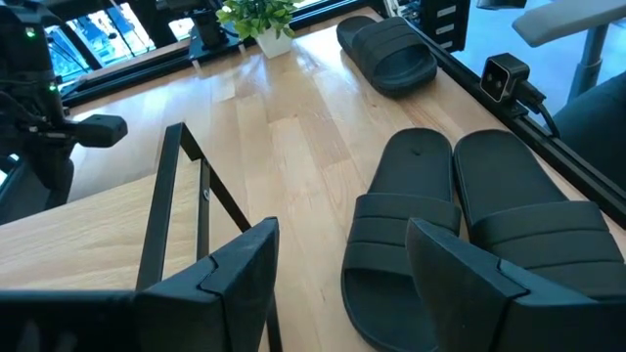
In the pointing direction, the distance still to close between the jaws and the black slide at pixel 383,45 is 15.8 inches.
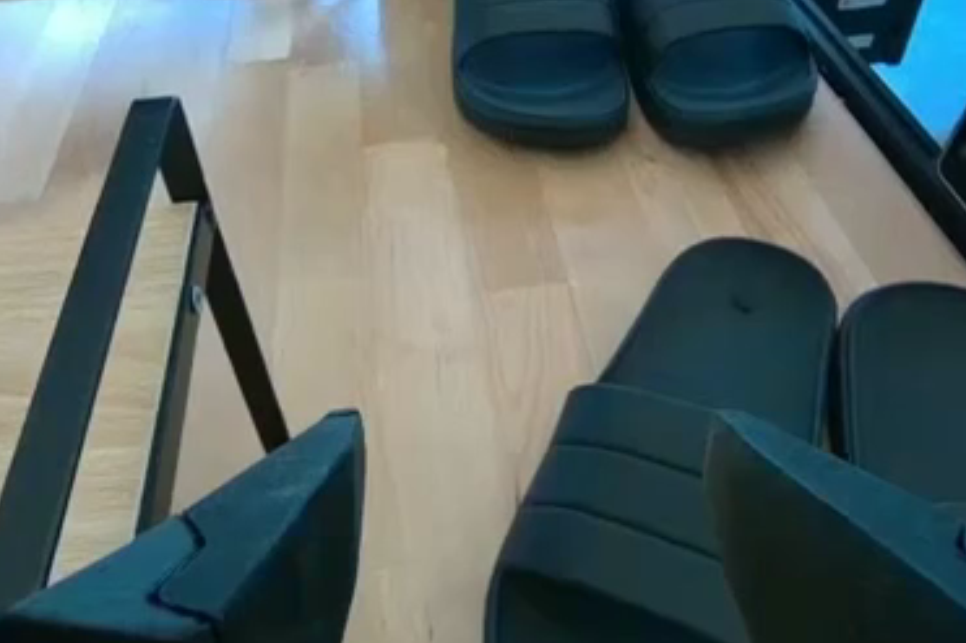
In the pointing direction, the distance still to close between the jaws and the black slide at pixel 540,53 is 15.4 inches.
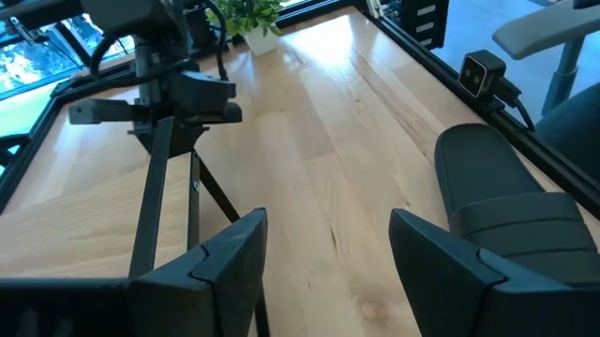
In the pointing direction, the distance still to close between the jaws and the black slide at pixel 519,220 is 4.2 inches.
